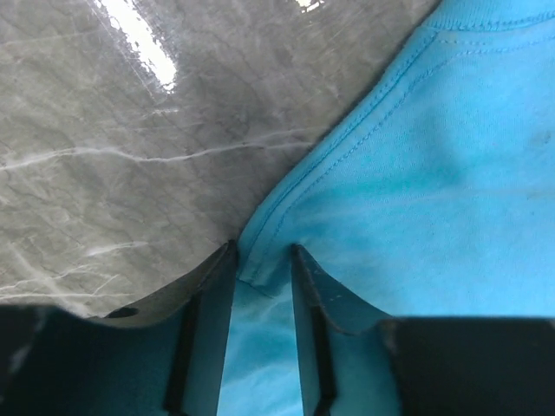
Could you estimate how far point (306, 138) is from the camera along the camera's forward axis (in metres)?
0.128

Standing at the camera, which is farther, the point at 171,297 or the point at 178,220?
the point at 178,220

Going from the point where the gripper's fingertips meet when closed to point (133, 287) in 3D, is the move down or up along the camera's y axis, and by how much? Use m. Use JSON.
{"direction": "down", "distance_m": 0.019}

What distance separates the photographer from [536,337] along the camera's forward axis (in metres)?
0.032

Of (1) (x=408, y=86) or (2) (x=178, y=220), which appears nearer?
(1) (x=408, y=86)

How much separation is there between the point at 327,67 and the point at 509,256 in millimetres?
132

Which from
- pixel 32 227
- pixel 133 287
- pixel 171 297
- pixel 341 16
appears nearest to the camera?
pixel 171 297

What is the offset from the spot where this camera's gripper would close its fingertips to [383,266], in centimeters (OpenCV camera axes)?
(5.8, 0.9, 1.4)

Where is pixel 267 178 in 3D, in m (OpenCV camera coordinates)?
(-0.003, -0.012, 0.136)

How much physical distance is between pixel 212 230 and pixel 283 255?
3.3 centimetres

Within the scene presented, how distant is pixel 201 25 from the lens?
106 millimetres

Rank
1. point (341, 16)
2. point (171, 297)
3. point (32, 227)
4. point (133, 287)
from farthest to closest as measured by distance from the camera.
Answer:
point (133, 287)
point (32, 227)
point (341, 16)
point (171, 297)

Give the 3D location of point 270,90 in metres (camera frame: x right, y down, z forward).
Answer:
(-0.002, -0.042, 0.118)

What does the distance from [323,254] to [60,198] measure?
11.2cm

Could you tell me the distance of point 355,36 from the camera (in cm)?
11.1

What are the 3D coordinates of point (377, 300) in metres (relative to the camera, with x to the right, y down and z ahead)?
(0.052, 0.047, 0.175)

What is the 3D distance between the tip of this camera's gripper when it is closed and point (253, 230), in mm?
11

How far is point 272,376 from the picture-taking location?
0.640ft

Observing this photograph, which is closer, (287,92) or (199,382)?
(199,382)

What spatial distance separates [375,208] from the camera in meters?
0.144

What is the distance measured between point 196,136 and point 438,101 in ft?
0.290

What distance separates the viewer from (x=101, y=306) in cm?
16.3

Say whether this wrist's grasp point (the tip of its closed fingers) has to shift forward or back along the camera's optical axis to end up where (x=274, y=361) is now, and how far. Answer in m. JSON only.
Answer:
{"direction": "forward", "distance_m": 0.038}

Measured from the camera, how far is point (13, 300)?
0.513 feet

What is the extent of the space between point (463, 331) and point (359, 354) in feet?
0.054

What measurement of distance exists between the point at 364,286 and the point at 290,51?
0.114 meters

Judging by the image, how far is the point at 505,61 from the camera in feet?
0.380
